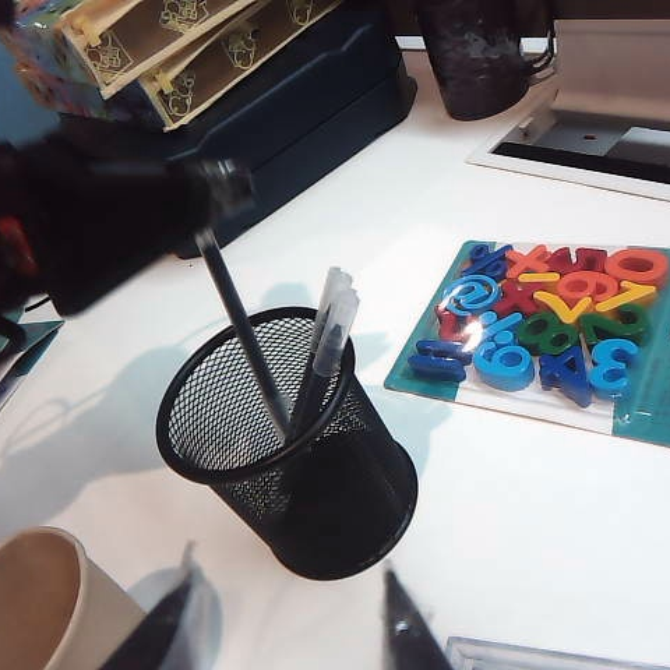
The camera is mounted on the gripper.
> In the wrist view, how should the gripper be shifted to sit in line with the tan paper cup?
127 mm left, 163 mm down
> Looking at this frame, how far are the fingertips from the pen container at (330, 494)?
171 mm
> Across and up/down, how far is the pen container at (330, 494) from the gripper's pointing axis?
1 mm left, 113 mm down
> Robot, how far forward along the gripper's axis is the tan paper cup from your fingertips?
107 mm
